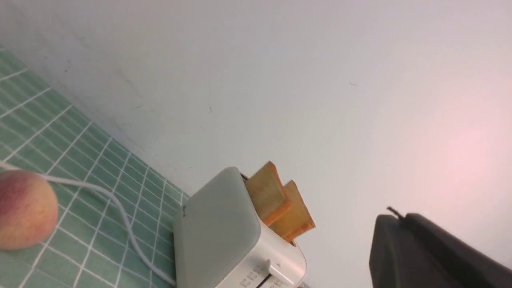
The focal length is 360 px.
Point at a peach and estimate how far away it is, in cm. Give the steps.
Location: (29, 206)
Opposite edges: (29, 171), (29, 246)
Span in pixels = 246 - 171 = 75 px
Real span ≈ 7.2 cm
Distance from the camera = focal length · real span / span in pixels = 360 · 7.2 / 75 = 34.6 cm
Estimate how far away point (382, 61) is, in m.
0.796
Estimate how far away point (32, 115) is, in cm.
55.1
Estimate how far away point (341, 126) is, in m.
0.855
